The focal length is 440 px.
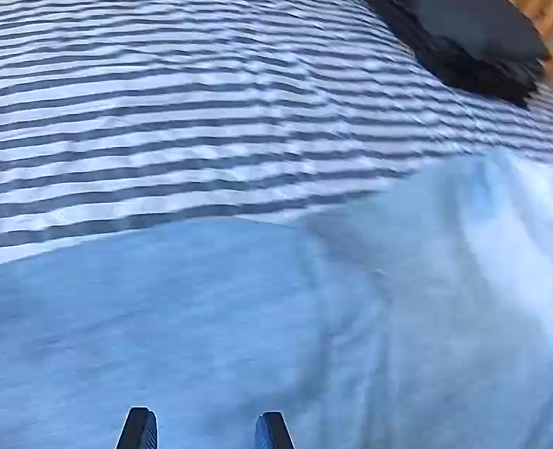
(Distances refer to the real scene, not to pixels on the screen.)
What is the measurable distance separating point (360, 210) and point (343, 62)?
219 millimetres

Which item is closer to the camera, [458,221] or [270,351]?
[270,351]

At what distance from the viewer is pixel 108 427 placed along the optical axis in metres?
0.169

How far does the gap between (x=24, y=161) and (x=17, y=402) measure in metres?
0.158

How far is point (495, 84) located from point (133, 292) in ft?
1.725

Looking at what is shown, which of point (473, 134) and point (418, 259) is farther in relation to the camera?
point (473, 134)

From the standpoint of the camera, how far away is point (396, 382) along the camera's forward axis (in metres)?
0.230

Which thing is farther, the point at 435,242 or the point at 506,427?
the point at 435,242

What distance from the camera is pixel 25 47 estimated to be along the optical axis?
0.329m

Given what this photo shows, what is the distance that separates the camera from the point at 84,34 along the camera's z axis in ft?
1.183

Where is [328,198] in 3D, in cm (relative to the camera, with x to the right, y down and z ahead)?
(3.6, -1.9, 30.5)

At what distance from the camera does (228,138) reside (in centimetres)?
31.4

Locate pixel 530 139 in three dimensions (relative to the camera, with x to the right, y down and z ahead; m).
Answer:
(0.343, -0.126, 0.518)

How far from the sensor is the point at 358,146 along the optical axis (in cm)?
35.6

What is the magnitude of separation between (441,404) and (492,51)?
42.0 centimetres

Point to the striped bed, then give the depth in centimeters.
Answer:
(60,54), 33.2 centimeters

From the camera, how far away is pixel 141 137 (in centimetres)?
29.0

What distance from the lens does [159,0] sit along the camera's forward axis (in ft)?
1.437
